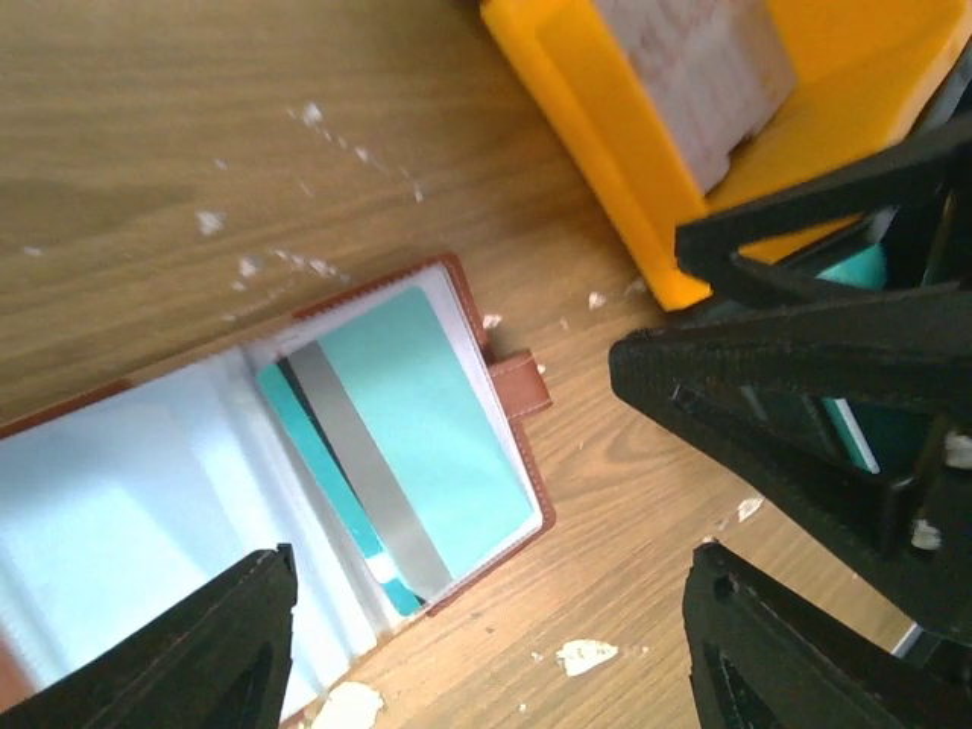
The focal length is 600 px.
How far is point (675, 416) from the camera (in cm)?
12.7
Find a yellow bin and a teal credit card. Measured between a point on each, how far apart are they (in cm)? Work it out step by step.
Yellow bin: at (872, 59), depth ≈ 25.8 cm
Teal credit card: at (386, 398), depth ≈ 17.2 cm
Offset across the image ≈ 24.5 cm
Depth offset = 25.8 − 17.2 = 8.6 cm
Straight-line distance = √(offset across the image² + depth offset²) = √(24.5² + 8.6²) = 26.0 cm
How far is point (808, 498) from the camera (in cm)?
11.5
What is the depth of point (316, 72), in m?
0.178
